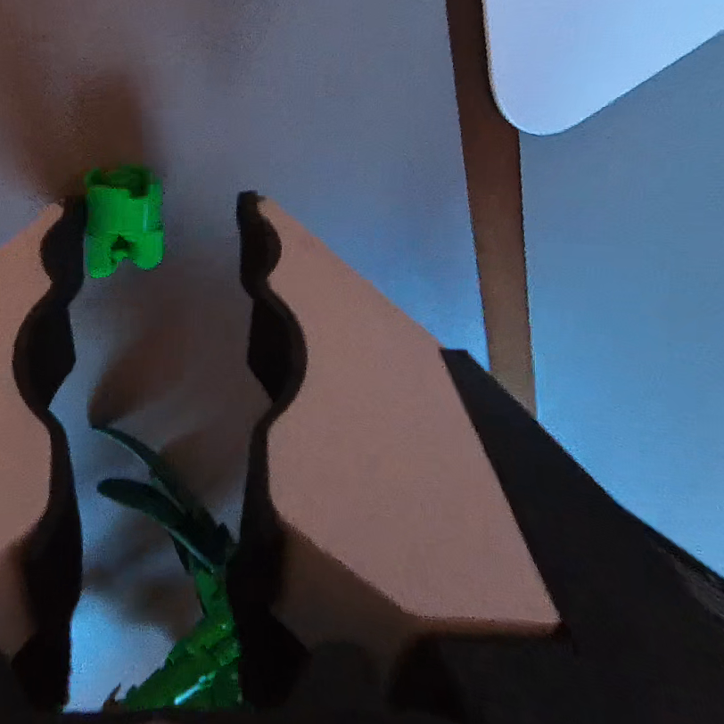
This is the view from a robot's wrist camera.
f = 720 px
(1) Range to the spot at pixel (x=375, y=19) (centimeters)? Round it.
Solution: The camera is 17 centimeters from the spot at pixel (x=375, y=19).
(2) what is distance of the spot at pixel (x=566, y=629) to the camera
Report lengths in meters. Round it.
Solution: About 0.07 meters.
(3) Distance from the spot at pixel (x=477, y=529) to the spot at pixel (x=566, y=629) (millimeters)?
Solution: Roughly 11 millimeters.
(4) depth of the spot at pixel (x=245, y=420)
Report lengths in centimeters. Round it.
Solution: It's roughly 21 centimeters from the lens.
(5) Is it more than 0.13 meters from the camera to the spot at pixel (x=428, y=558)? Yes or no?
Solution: no
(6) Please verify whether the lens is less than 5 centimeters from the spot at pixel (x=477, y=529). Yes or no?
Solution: no
